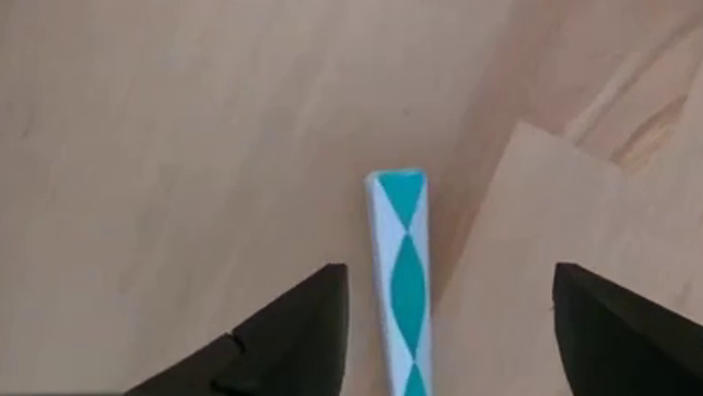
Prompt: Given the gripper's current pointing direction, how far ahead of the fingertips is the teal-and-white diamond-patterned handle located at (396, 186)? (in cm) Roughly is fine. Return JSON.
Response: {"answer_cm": 4}

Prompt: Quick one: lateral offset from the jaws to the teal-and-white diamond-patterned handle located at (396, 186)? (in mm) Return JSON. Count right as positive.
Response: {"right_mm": -12}

